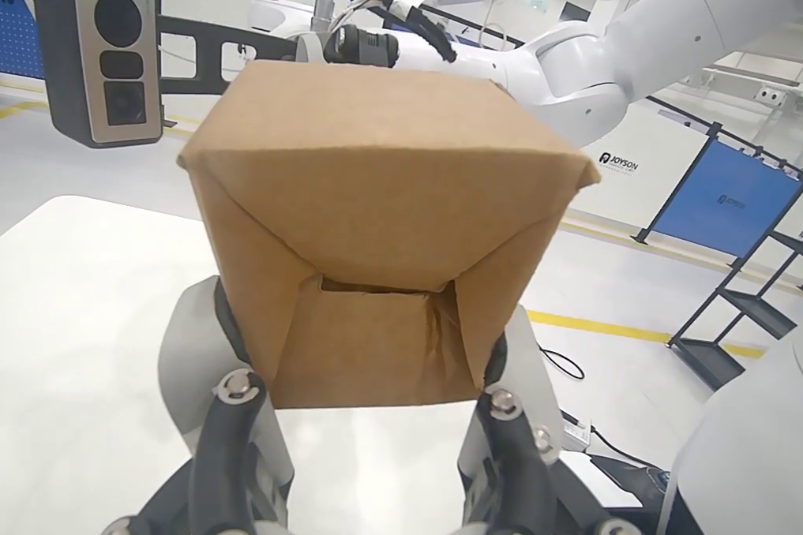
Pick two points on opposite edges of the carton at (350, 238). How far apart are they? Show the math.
Physical size ~ 7.5 cm
Edge pixels: (206, 230), (545, 250)
Size in pixels = sqrt((545 - 206)**2 + (250 - 230)**2) = 340 px
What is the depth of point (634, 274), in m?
2.707
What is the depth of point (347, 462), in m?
0.333
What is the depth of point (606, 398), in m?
1.510
